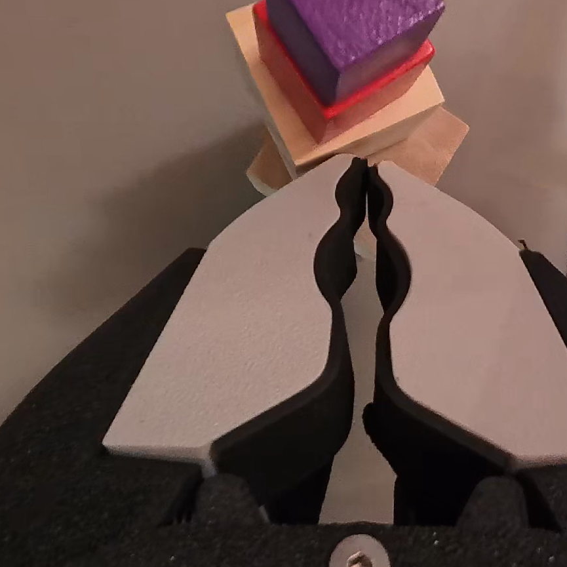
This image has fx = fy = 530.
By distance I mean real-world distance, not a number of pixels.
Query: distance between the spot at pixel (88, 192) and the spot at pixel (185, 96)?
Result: 0.050 m.
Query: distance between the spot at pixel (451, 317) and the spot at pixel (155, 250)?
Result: 0.148 m.
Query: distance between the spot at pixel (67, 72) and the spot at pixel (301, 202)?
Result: 0.143 m.
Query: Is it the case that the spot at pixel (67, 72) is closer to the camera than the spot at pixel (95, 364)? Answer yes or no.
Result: No.
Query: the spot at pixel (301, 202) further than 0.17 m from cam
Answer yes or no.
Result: No.
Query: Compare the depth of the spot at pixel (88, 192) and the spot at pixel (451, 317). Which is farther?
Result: The spot at pixel (88, 192).
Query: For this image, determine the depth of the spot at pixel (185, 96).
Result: 0.203 m.
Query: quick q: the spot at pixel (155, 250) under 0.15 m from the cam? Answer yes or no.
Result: No.
